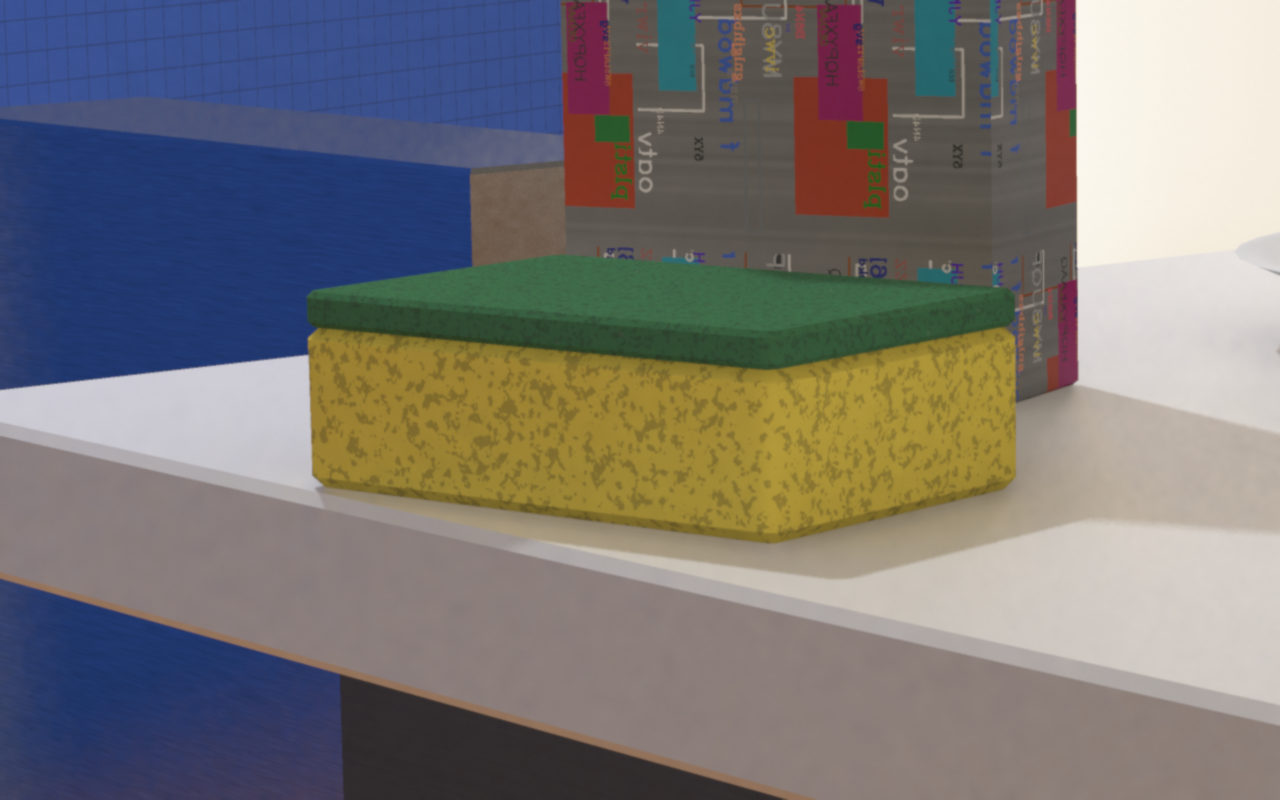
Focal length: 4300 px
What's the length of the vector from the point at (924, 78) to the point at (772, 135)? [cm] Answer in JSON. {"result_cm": 3.4}
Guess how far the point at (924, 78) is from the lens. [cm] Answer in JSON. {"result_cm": 78.7}
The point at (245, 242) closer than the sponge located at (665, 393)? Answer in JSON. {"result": false}
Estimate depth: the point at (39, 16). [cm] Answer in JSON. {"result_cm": 434.2}
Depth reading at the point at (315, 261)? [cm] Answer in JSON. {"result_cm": 312.8}
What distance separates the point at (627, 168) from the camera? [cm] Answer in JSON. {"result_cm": 82.0}
